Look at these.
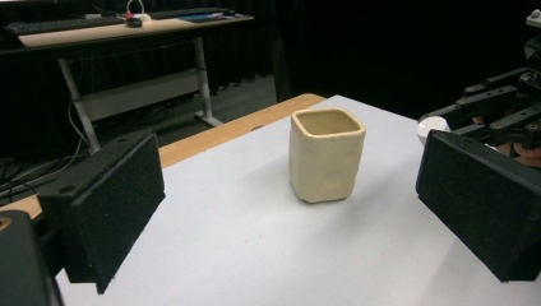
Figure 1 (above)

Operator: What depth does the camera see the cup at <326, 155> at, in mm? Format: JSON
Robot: {"value_mm": 335}
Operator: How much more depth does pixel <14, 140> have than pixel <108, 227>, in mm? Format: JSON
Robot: {"value_mm": 1453}
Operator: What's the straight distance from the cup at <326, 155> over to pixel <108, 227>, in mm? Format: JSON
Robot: {"value_mm": 288}
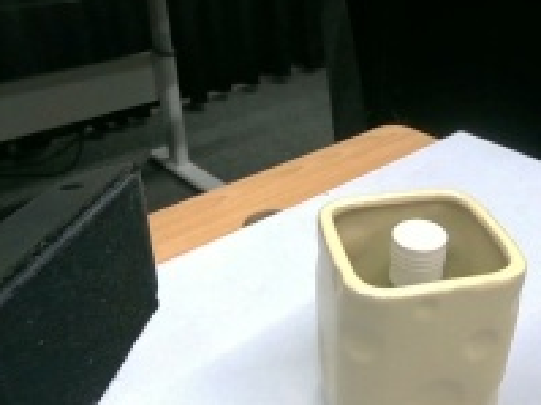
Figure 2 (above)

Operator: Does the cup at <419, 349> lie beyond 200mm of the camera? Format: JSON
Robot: {"value": true}
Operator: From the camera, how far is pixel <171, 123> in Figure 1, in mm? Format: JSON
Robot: {"value_mm": 2089}
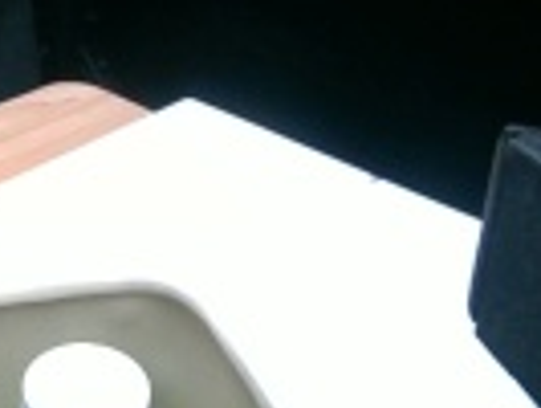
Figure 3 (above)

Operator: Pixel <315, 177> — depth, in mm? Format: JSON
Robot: {"value_mm": 488}
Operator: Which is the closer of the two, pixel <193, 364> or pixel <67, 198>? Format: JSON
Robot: {"value": "pixel <193, 364>"}
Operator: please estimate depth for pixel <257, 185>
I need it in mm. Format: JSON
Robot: {"value_mm": 472}
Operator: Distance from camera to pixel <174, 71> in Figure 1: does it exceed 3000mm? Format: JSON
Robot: {"value": false}
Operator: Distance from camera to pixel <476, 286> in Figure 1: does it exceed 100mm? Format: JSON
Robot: {"value": true}
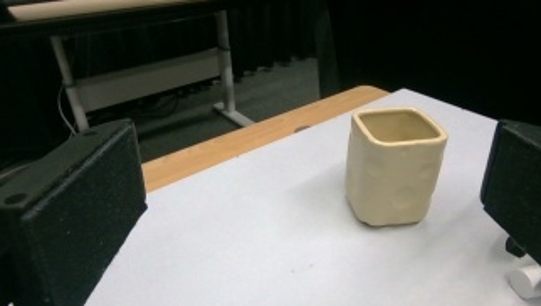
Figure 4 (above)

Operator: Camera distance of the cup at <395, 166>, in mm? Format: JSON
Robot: {"value_mm": 348}
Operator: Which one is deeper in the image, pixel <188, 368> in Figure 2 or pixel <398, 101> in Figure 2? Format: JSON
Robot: {"value": "pixel <398, 101> in Figure 2"}
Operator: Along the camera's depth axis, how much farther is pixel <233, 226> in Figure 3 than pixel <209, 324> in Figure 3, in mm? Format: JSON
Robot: {"value_mm": 240}
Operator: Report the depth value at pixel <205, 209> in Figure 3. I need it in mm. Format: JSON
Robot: {"value_mm": 442}
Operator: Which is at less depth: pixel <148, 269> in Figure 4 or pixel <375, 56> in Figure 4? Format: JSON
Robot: {"value": "pixel <148, 269> in Figure 4"}
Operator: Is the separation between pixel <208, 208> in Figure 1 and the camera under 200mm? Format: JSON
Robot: {"value": false}
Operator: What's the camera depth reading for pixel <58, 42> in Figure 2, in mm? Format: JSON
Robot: {"value_mm": 2112}
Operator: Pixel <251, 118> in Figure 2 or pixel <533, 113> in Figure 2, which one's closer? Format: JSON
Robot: {"value": "pixel <533, 113> in Figure 2"}
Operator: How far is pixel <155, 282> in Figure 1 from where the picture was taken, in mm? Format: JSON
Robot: {"value_mm": 288}
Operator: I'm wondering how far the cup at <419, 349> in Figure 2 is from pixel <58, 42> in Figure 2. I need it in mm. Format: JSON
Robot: {"value_mm": 2101}
